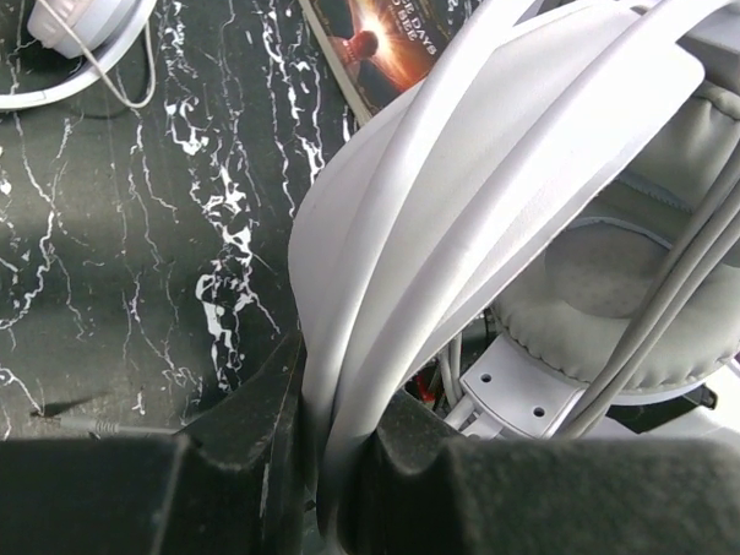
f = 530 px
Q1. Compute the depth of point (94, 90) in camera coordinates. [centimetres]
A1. about 34.3 cm

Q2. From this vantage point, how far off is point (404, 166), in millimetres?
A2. about 86 mm

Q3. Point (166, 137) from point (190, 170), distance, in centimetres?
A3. about 3.0 cm

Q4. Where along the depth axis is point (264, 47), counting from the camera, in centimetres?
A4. about 45.8 cm

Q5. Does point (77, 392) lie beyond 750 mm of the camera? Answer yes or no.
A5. no

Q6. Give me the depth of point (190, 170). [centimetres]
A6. about 39.7 cm

